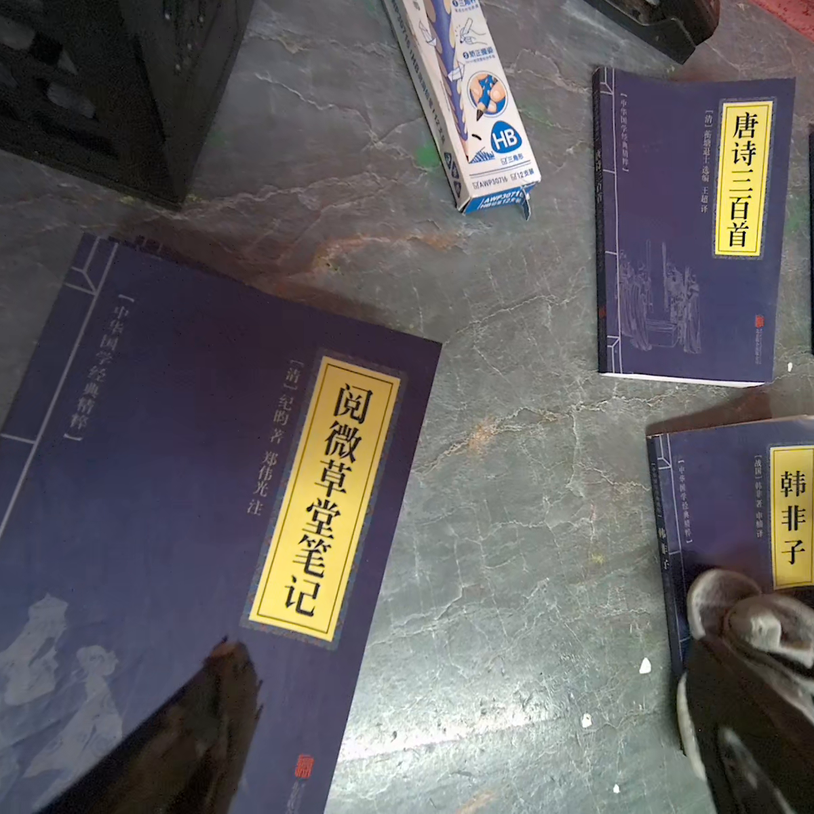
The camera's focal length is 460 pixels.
[INFO] the grey fluffy cloth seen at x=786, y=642 depth (from camera): 25.3 centimeters
[INFO] the grey fluffy cloth left/right of gripper: right
